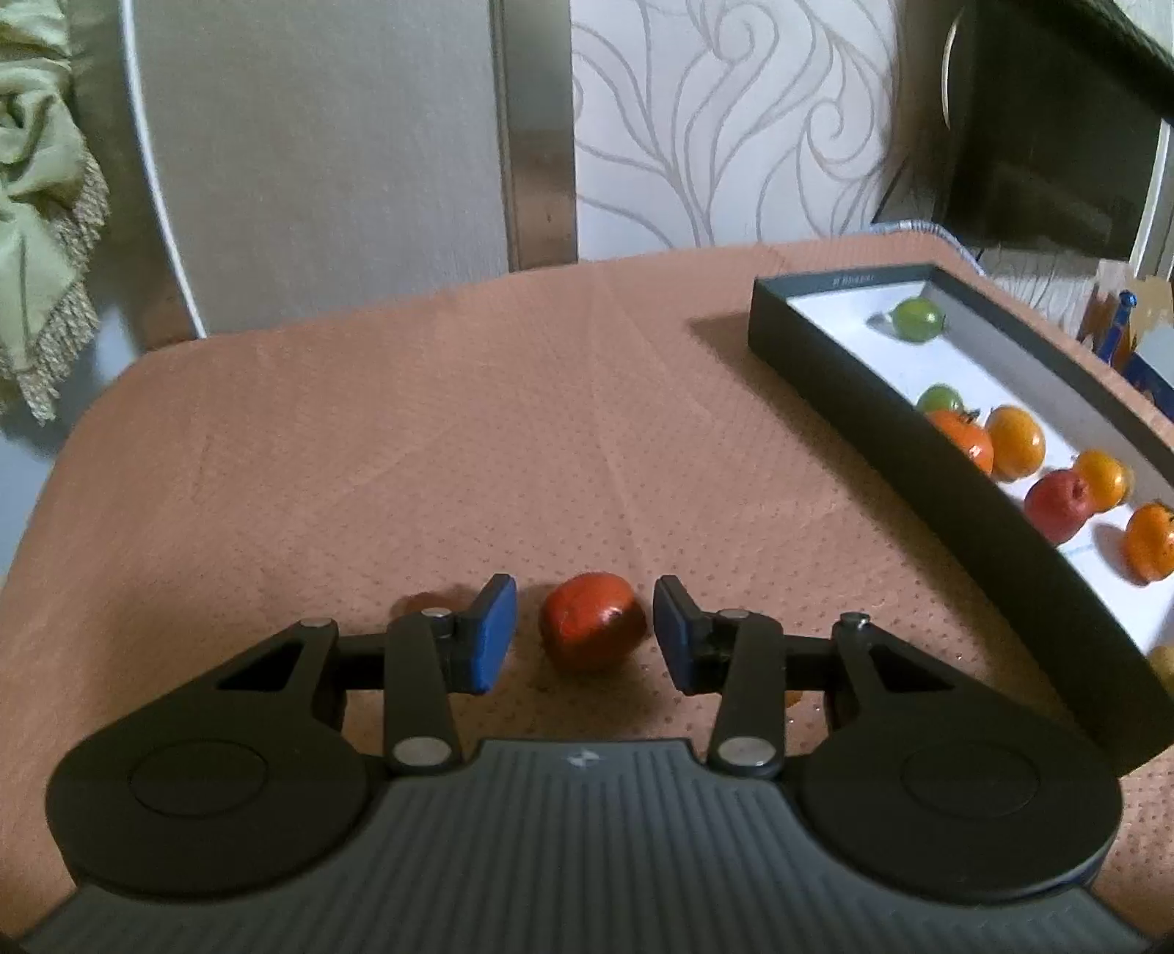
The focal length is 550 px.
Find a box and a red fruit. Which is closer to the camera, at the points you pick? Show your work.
Box: at (844, 382), depth ≈ 23.0 cm
Red fruit: at (593, 621), depth ≈ 14.8 cm
Compare the depths: 14.8 < 23.0
Closer: red fruit
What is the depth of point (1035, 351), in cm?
25.5
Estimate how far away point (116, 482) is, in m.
0.227
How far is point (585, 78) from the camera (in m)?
0.394
